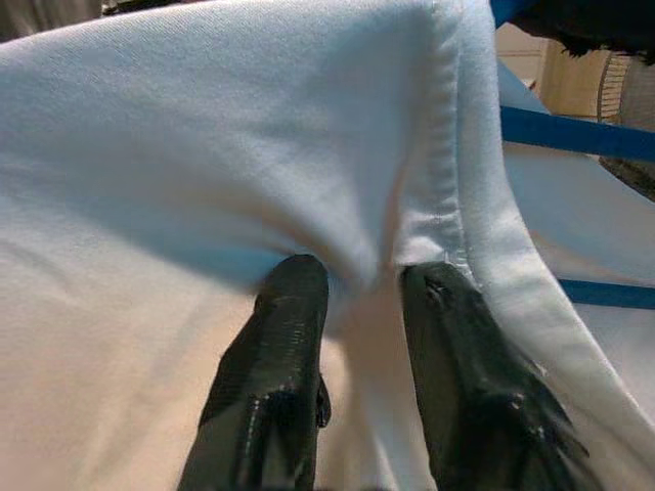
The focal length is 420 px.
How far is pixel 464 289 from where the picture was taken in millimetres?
79

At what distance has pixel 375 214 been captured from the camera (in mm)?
95

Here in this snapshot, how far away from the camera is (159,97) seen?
0.246 feet

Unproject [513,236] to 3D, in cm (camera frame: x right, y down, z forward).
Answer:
(4.1, -0.2, 9.3)

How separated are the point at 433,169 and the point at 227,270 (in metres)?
0.051

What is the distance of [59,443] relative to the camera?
0.096m

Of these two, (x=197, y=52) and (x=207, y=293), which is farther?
(x=207, y=293)

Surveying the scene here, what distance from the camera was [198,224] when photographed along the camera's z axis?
0.294ft

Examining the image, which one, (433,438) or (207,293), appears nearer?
(433,438)

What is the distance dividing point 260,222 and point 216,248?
12 mm

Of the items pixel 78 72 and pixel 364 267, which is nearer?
pixel 78 72

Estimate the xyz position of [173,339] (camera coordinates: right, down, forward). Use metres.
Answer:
(-0.036, 0.021, 0.096)

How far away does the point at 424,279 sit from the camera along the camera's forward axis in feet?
0.280

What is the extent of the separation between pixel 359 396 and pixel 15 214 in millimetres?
90

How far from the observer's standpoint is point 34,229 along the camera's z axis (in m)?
0.083

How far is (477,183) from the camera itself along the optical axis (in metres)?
0.087

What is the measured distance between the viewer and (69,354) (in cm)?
9.2

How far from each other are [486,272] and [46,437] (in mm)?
106

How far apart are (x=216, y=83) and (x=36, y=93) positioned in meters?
0.031

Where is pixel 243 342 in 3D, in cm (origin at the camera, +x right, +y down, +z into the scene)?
(-1.4, 1.6, 6.9)
